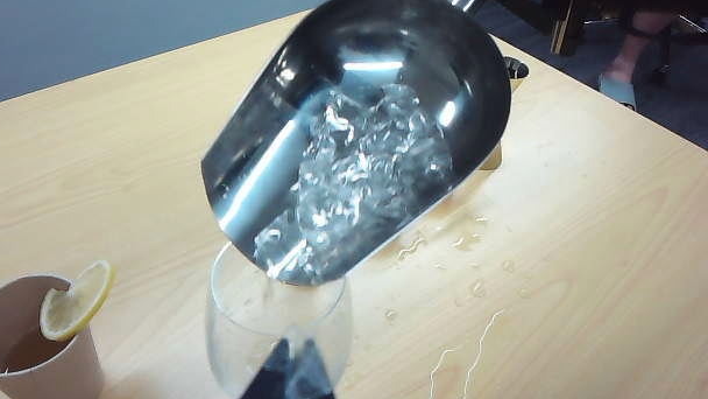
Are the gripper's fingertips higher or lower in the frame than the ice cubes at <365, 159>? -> Lower
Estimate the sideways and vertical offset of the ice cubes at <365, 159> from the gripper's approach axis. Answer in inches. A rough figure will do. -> Right 1 in, down 2 in
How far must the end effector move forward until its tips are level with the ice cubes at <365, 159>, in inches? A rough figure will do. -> 6 in
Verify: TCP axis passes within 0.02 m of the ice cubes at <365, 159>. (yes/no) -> No
